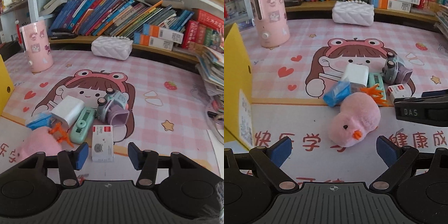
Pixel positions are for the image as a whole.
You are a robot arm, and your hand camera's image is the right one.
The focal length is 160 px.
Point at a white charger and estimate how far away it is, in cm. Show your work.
Location: (356, 74)
Opposite edges: (342, 76), (367, 80)
Apparent span = √((367 − 342)² + (80 − 76)²) = 25 px
True span ≈ 4.2 cm
Depth = focal length × true span ÷ apparent span = 160 × 4.2 ÷ 25 = 26.9 cm
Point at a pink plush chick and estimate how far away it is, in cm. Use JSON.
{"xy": [355, 120], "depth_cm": 18.3}
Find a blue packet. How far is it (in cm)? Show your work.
Location: (336, 94)
Opposite edges: (325, 103), (350, 82)
Apparent span = √((350 − 325)² + (103 − 82)²) = 33 px
True span ≈ 4.8 cm
Depth = focal length × true span ÷ apparent span = 160 × 4.8 ÷ 33 = 23.3 cm
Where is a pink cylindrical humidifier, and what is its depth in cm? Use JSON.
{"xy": [270, 14], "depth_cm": 30.7}
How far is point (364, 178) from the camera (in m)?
0.179
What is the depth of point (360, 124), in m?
0.185
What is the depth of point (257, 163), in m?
0.076
